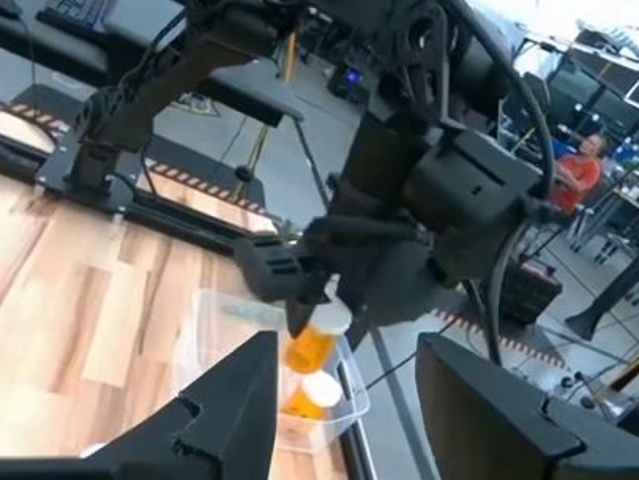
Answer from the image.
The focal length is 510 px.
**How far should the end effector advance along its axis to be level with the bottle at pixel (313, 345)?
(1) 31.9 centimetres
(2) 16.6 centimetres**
1

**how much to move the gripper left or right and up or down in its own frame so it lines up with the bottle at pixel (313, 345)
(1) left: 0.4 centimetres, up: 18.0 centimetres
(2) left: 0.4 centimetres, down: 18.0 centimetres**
2

